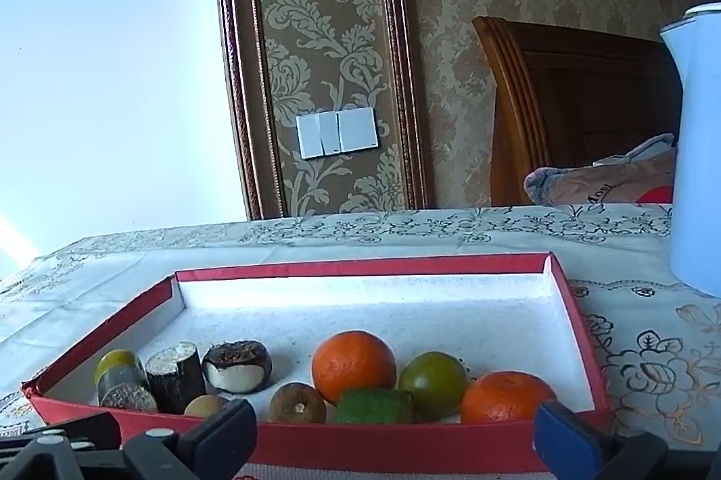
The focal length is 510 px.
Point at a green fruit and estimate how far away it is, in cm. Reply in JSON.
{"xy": [437, 381], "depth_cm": 23.8}
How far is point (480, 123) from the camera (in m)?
1.257
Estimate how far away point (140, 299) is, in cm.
36.9
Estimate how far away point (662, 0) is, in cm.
157.1
